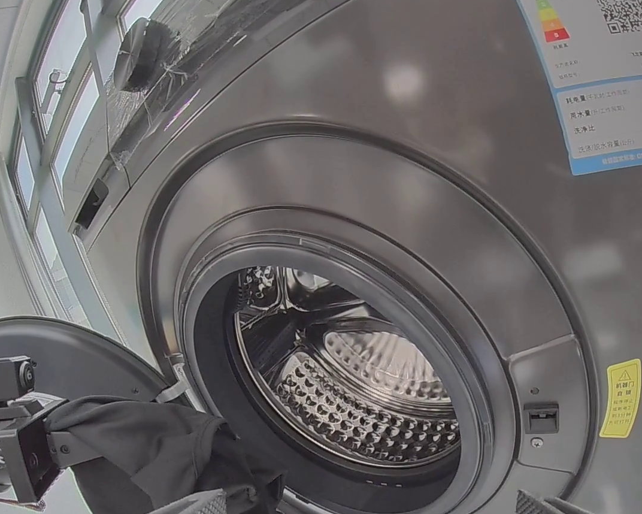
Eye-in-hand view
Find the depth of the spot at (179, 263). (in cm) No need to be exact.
29 cm.

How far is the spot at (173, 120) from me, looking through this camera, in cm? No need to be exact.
22 cm.

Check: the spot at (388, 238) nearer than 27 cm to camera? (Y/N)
Y.

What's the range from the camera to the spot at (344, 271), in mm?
186 mm.

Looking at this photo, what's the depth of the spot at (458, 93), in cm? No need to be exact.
13 cm.

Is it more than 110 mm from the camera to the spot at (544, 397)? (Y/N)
Y.

